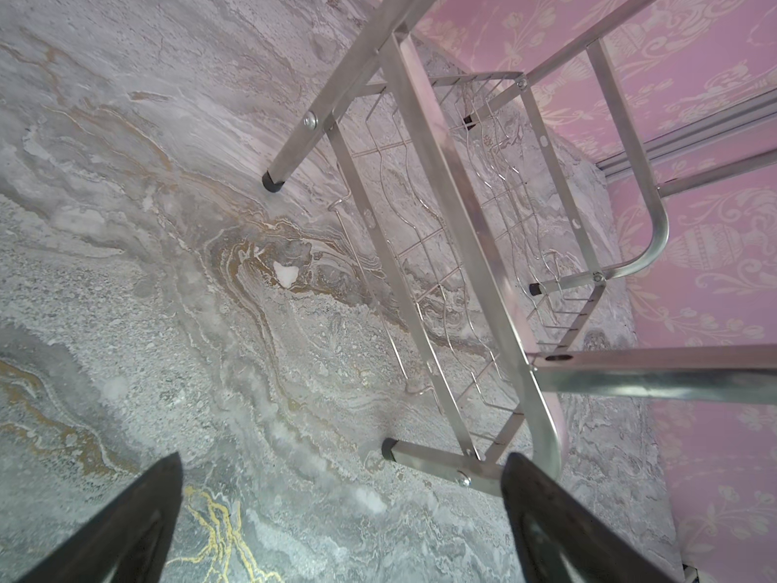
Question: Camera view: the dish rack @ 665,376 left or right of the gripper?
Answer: Right

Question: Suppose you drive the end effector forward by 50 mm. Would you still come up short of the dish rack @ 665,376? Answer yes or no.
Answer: No

